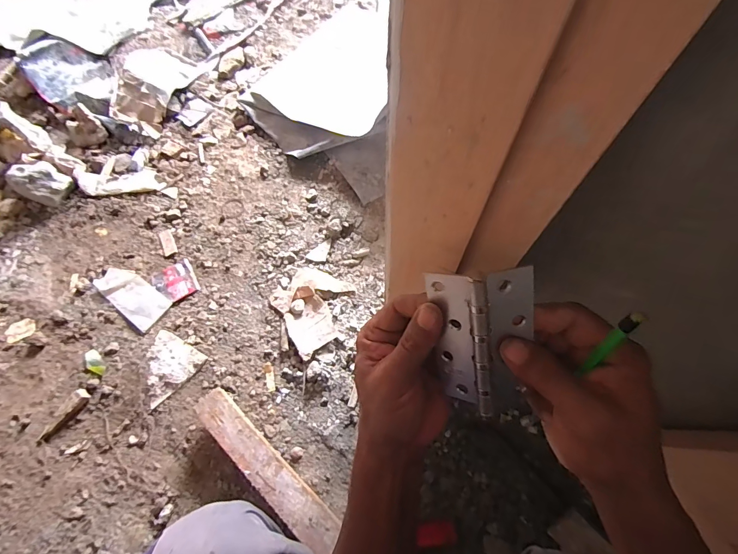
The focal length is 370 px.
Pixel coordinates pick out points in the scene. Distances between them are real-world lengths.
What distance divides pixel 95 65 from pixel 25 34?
0.238 meters

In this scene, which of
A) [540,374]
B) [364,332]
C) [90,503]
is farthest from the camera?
[90,503]

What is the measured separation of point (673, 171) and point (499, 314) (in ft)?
0.401

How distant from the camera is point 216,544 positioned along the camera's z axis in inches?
11.99

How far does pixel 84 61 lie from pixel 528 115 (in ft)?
5.076

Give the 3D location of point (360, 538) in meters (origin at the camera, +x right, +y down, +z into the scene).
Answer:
(-0.007, 0.202, 0.290)

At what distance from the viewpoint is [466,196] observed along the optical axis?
22.5 centimetres

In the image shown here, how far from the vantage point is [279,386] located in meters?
0.743

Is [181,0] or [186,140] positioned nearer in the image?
[186,140]

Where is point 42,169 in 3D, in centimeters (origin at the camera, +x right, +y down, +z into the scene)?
(-83.8, -27.5, 96.2)

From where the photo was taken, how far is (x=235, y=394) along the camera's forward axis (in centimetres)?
74.1

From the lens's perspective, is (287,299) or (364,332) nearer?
(364,332)

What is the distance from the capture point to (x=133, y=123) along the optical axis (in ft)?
3.516

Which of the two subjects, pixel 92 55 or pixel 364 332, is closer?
pixel 364 332

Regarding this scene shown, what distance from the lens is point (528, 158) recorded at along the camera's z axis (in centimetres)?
19.0

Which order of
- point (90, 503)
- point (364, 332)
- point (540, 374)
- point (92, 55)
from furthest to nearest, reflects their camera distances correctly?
point (92, 55)
point (90, 503)
point (364, 332)
point (540, 374)

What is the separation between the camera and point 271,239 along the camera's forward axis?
2.992ft

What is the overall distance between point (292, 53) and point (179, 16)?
0.429 m

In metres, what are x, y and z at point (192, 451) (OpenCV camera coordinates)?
(-0.329, 0.325, 0.697)

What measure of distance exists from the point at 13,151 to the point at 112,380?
28.64 inches

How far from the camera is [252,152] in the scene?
1.035 meters

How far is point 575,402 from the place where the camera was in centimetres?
21.5

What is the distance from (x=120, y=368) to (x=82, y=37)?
3.622ft
